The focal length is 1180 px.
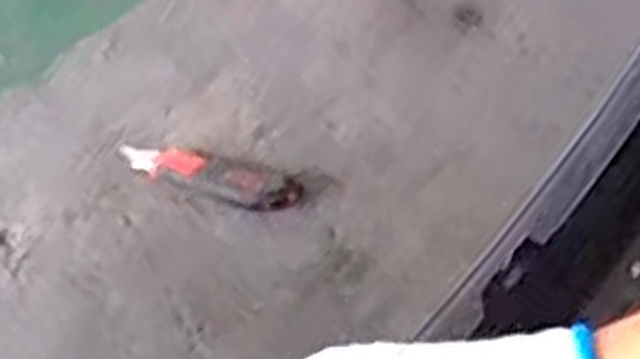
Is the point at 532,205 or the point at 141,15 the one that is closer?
the point at 532,205

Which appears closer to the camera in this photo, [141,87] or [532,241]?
[532,241]

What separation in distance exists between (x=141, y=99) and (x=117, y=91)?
2.6 cm

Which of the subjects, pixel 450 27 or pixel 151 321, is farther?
pixel 450 27

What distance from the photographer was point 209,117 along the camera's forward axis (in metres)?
1.05

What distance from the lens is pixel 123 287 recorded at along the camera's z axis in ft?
3.08

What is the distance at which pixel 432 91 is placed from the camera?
1.07 metres

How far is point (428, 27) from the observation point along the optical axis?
111.8 centimetres

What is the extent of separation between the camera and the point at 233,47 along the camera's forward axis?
1152 mm

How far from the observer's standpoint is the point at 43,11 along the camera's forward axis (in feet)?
3.83

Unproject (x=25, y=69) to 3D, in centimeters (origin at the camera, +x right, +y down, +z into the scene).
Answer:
(-28.1, -10.5, 110.5)

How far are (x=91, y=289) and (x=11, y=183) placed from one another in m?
0.14

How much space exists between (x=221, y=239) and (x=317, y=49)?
0.775ft

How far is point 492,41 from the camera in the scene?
1.11 metres

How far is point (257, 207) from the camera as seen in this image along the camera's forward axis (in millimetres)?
980

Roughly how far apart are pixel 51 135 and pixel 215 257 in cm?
20.5

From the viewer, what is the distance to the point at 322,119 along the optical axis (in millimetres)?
1081

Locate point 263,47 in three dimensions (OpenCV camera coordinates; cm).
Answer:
(-5.5, -12.9, 114.7)

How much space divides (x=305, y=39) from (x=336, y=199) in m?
0.22

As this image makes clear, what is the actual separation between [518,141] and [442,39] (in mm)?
128

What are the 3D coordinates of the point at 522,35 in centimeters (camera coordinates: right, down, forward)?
(18.7, -13.4, 111.8)
